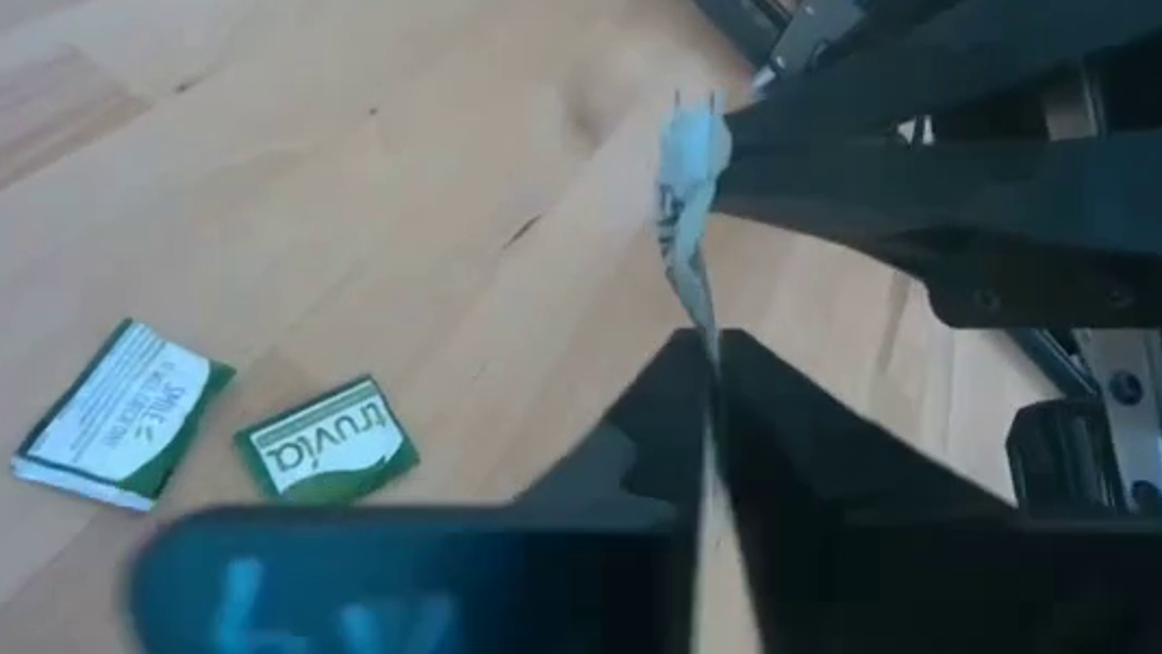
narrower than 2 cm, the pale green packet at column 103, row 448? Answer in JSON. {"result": false}
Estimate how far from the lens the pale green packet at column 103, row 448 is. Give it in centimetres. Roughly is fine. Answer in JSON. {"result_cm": 21}
